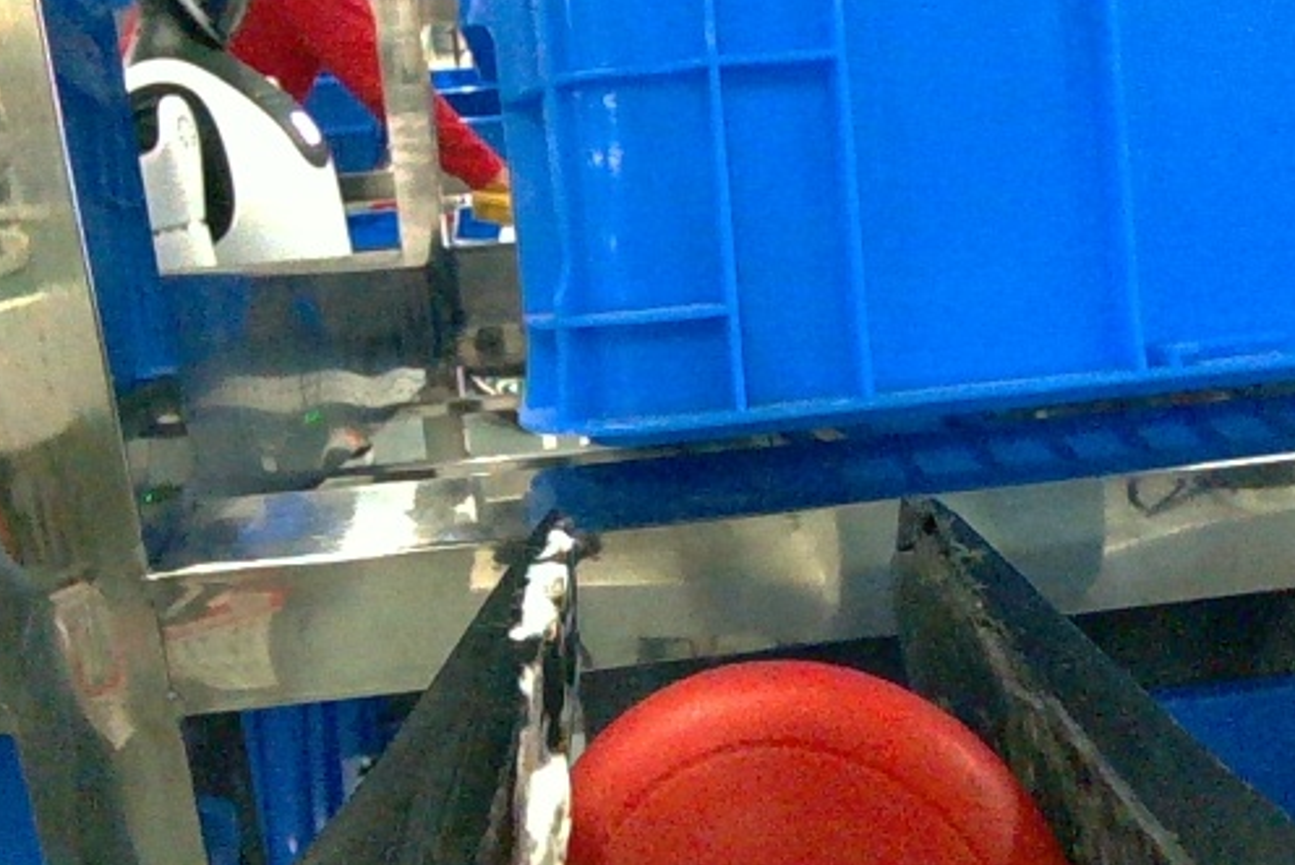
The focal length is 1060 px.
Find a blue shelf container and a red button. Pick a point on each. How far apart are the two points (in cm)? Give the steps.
Blue shelf container: pixel (967, 48), depth ≈ 23.5 cm
Red button: pixel (797, 793), depth ≈ 7.0 cm
Offset in the image plane ≈ 10.8 cm
Depth offset = 23.5 - 7.0 = 16.5 cm
Straight-line distance = √(offset in the image plane² + depth offset²) = √(10.8² + 16.5²) = 19.7 cm
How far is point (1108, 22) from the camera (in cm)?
23.6
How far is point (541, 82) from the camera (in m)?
0.23
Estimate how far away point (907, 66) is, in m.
0.23
